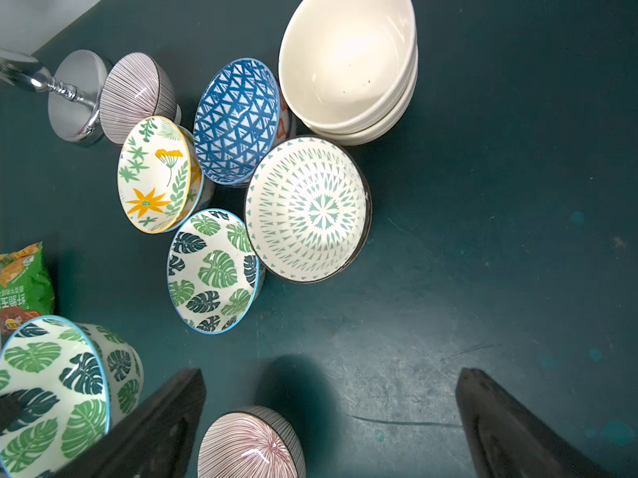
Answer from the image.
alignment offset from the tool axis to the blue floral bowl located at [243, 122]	left 3.5 inches, up 2.3 inches
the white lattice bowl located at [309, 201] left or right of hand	left
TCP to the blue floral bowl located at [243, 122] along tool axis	10.5 inches
